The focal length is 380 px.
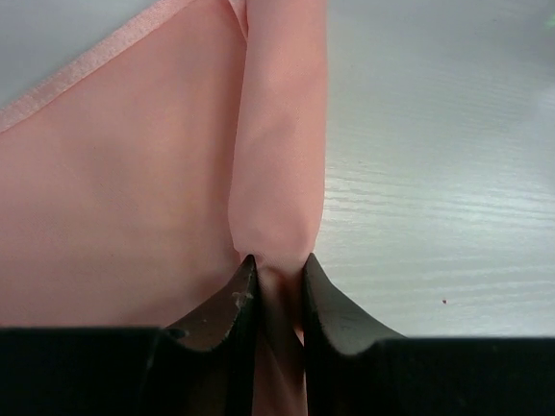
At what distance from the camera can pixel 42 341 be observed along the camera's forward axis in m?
0.04

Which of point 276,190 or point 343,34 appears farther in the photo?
point 343,34

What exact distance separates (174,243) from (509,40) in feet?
0.68

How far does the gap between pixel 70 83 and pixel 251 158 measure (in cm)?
7.3

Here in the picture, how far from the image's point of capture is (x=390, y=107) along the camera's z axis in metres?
0.18

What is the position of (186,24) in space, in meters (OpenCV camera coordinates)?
(-0.037, -0.075, 0.156)

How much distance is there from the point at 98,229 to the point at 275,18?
4.14 inches

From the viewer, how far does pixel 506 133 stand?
200 mm

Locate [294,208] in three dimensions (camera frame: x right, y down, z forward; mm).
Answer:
(6, 0, 139)

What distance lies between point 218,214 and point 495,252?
14.2cm

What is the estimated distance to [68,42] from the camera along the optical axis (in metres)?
0.14

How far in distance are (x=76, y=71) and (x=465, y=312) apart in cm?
19.9

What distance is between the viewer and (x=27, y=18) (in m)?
0.14

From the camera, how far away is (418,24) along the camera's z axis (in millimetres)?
191

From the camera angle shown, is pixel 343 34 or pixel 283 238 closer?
pixel 283 238

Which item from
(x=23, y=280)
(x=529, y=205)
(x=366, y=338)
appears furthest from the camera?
(x=529, y=205)

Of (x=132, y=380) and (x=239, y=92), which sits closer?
(x=132, y=380)

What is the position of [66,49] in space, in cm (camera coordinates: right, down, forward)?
(-7.9, -6.0, 14.3)

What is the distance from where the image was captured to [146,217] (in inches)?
5.64

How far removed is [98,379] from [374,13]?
197mm

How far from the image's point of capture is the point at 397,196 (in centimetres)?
17.7

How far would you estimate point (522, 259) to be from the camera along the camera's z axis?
0.635 ft

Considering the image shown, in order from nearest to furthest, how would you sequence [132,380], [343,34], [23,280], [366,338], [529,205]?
[132,380] → [366,338] → [23,280] → [343,34] → [529,205]
